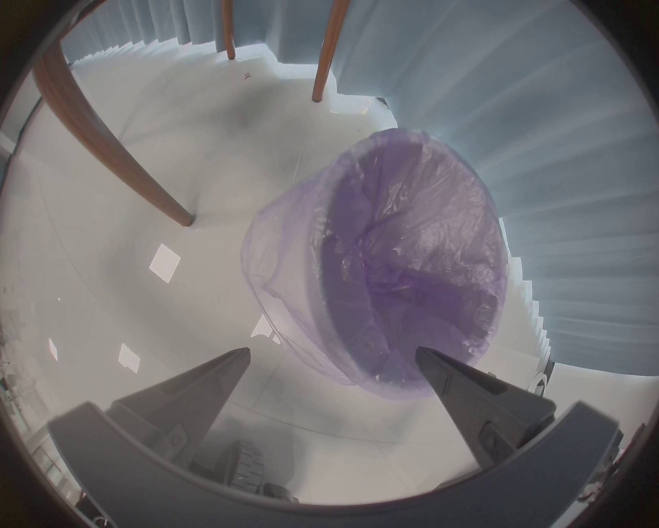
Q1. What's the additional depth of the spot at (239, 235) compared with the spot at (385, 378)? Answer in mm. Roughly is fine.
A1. about 204 mm

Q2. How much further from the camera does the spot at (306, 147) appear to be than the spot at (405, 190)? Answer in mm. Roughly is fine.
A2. about 197 mm

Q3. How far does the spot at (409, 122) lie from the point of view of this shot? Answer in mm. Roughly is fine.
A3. about 343 mm

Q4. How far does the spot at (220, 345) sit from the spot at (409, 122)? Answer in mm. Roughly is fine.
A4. about 651 mm

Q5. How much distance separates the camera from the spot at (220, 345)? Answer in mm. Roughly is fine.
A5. about 292 mm

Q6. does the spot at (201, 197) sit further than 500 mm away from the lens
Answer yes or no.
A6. no

